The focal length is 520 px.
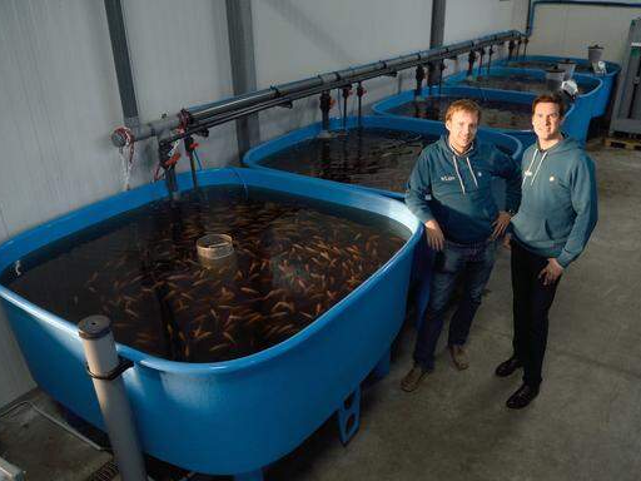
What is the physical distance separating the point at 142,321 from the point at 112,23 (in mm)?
1429

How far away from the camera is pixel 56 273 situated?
7.71 feet

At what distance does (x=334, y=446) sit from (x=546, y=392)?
1182mm

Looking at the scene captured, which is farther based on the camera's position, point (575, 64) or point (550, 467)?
point (575, 64)

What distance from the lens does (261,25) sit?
346 centimetres

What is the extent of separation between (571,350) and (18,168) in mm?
3061

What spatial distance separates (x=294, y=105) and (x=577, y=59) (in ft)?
18.4

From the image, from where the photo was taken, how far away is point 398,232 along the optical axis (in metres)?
2.62

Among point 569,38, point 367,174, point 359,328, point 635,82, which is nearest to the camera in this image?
point 359,328

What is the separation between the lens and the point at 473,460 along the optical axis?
232 centimetres

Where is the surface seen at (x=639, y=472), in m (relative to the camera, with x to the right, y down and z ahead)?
(1.40, 1.02, 2.22)

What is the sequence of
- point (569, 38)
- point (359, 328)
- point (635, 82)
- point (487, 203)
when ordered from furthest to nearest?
point (569, 38)
point (635, 82)
point (487, 203)
point (359, 328)

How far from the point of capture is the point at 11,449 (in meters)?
2.43

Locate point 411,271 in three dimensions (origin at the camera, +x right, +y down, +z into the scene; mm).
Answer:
(453, 153, 2582)

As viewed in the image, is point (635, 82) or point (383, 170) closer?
point (383, 170)

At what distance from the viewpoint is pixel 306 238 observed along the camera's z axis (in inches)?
104

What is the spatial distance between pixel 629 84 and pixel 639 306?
4487mm

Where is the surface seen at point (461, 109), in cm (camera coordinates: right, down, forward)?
(63, -58, 229)

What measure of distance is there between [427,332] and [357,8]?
2954 millimetres

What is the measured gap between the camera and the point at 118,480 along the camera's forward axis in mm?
2242

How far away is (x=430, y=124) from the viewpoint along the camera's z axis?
4.18 meters

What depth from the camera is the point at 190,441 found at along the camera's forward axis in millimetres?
1693

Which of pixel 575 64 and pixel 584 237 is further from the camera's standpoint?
pixel 575 64
